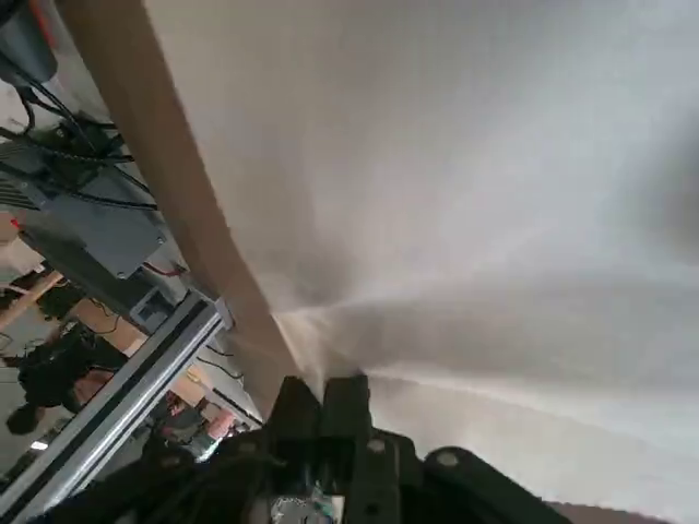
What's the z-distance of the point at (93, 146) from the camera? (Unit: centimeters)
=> 25.8 centimeters.
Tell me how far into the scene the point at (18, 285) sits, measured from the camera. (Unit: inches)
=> 39.5 inches.
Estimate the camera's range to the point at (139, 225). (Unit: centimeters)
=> 34.4 centimeters.
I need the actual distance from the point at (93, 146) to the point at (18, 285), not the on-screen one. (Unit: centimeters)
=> 99.2 centimeters.
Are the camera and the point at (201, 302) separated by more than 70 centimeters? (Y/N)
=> N.
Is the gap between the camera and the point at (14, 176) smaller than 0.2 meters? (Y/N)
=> N.
